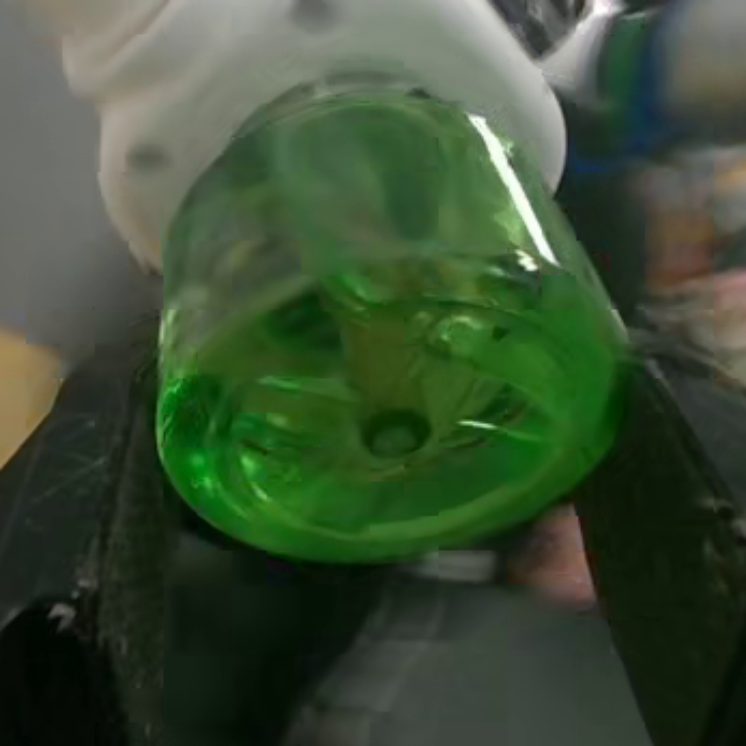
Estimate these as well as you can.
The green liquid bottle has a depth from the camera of 7.1cm.
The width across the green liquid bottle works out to 4.1cm.
